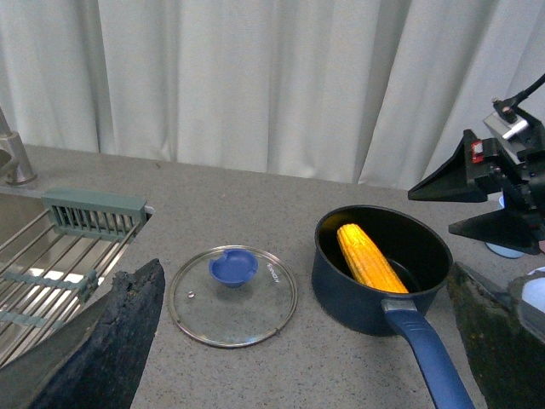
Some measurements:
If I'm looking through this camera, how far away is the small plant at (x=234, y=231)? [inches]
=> I'd need a view that shows the small plant, and this one doesn't.
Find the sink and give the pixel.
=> (x=51, y=273)
